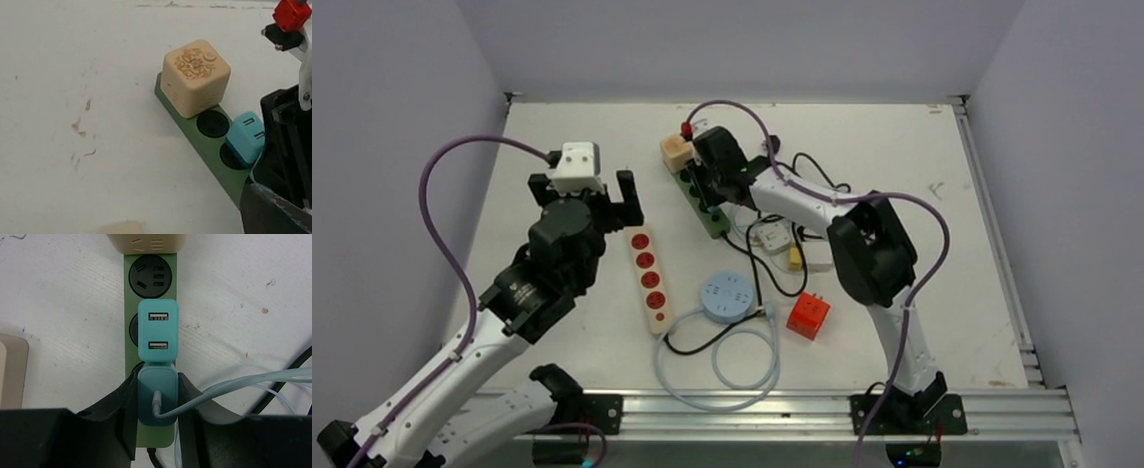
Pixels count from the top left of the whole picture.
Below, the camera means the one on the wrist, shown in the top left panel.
Prompt: Depth-wise, the beige cube plug at <195, 76> or the surface at <260, 78>: which comes first?
A. the beige cube plug at <195, 76>
B. the surface at <260, 78>
Response: A

Prompt: Could you tell me how far apart the beige cube plug at <195, 76> and the surface at <131, 52> really are?
A. 15.6 cm
B. 8.5 cm
Response: A

Prompt: What's the distance to the surface at <163, 183> from the camera position?
A. 46.8 cm
B. 93.5 cm
Response: A

Prompt: Which one is closer to the lens, the surface at <230, 190> or the surface at <239, 97>, in this image?
A. the surface at <239, 97>
B. the surface at <230, 190>
Response: B

